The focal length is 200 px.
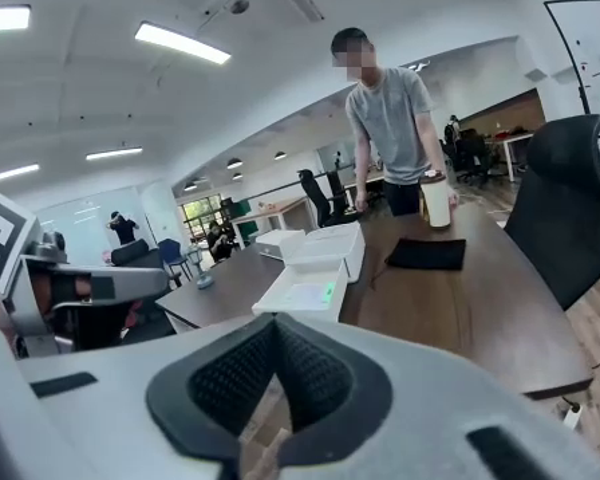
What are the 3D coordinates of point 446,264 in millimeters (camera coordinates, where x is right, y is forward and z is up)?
(353, 443, -66)

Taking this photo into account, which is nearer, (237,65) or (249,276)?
(249,276)

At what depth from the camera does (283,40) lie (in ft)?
7.76

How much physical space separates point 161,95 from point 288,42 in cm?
279.1

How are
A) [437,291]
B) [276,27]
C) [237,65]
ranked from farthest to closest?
1. [237,65]
2. [276,27]
3. [437,291]

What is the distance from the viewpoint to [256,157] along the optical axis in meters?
5.48

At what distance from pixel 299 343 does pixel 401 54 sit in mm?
3350

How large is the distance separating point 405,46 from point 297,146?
147.65 inches

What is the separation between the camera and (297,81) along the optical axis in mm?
2625

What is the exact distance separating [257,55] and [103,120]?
11.322 feet

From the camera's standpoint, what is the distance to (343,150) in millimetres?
4877

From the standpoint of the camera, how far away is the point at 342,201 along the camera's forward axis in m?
2.73

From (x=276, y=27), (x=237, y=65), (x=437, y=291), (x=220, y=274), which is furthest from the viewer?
(x=237, y=65)

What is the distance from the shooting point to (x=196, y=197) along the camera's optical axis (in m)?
5.13

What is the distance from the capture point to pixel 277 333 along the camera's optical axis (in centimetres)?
10.8

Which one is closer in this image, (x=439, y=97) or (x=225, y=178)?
(x=439, y=97)

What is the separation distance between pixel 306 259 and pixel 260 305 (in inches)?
7.28

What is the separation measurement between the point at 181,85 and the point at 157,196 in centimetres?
301.9

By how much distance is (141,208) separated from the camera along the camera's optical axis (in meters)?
4.27

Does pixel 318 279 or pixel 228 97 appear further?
pixel 228 97

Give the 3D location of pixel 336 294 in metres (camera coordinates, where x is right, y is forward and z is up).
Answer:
(0.077, 0.421, -0.113)

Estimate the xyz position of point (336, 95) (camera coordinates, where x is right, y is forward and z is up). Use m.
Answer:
(0.618, 2.617, 2.165)

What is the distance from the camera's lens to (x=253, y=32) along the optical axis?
2269 millimetres
